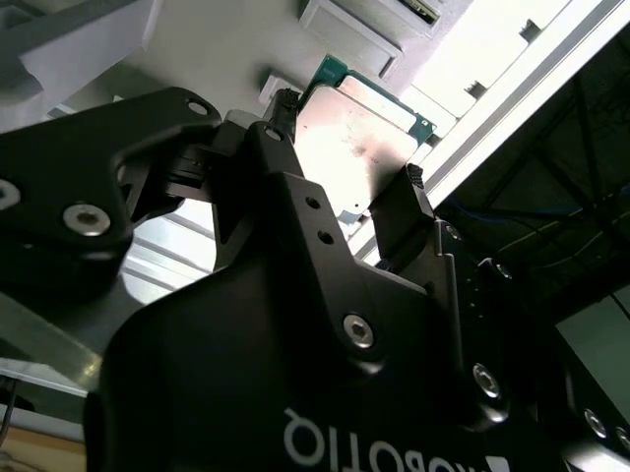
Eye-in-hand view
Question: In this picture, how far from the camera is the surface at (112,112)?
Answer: About 8.8 cm from the camera.

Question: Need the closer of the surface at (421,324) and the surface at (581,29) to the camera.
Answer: The surface at (421,324) is the nearer one.

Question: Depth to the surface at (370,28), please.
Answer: Maybe 20.7 cm.

